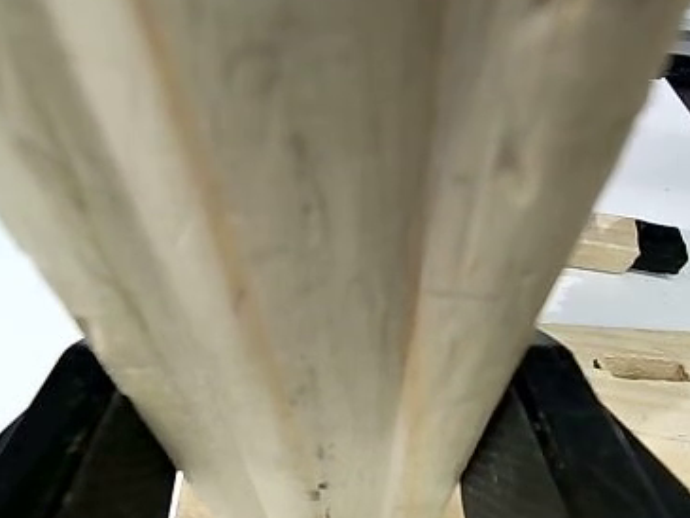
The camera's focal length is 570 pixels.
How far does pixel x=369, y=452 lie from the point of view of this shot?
Around 6.8 cm.
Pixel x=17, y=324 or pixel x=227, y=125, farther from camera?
Pixel x=17, y=324.
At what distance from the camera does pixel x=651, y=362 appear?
Around 21.2 cm.
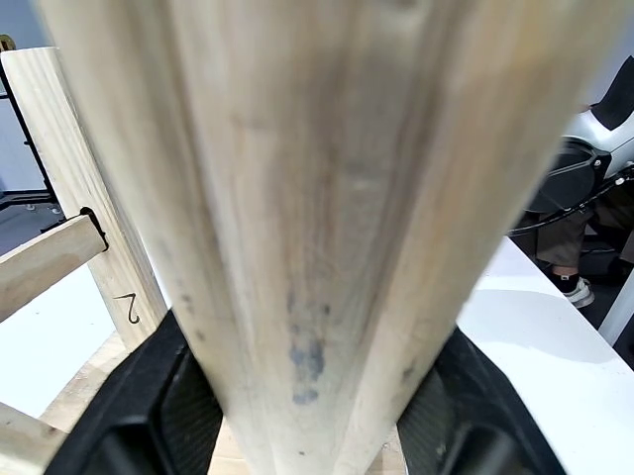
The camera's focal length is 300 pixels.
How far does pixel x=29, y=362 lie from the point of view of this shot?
Around 26.4 cm.
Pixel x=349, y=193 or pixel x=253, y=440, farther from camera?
Pixel x=253, y=440.
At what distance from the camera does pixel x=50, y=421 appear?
Around 21.9 cm.
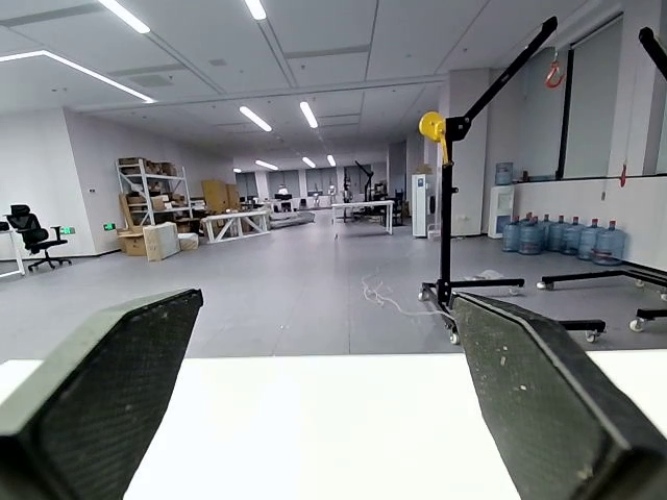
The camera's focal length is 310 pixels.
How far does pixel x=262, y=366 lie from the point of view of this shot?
Around 43.8 cm.
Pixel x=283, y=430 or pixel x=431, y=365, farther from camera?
Pixel x=431, y=365.
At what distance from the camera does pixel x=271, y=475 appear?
Around 26.9 cm.
